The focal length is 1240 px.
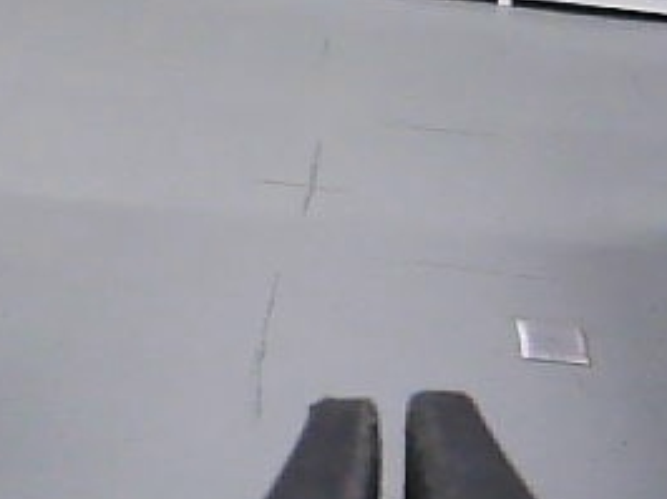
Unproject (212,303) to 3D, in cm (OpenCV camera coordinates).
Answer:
(-20.3, 9.0, 210.5)

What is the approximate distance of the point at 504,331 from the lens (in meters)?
2.10

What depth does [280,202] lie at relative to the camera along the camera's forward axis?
2482 millimetres

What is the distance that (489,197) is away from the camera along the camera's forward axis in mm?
2596

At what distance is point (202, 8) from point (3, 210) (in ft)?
4.71

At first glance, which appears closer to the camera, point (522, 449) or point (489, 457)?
point (489, 457)

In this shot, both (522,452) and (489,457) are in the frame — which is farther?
(522,452)

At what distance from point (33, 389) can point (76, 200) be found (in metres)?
0.65

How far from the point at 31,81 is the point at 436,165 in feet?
3.25

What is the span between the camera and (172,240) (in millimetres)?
2297

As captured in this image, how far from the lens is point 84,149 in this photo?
2.63m

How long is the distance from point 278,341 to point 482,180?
2.720 feet

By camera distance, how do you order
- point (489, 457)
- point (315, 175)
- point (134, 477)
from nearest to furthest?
1. point (489, 457)
2. point (134, 477)
3. point (315, 175)

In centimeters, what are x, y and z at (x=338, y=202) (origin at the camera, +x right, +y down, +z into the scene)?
(0.9, -9.4, 250.6)

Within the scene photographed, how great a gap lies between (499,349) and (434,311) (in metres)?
0.15

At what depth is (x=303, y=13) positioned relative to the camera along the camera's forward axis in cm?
368.9

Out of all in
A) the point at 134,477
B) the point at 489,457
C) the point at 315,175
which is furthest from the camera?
the point at 315,175

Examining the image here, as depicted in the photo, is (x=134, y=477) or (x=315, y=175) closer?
(x=134, y=477)

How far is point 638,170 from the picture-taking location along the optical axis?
2811 millimetres

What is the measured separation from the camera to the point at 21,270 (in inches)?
84.72

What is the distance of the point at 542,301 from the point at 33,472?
3.129 ft

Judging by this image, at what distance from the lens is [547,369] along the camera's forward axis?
2006 mm

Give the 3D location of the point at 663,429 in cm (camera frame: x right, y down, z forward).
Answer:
(49.4, 27.0, 187.7)
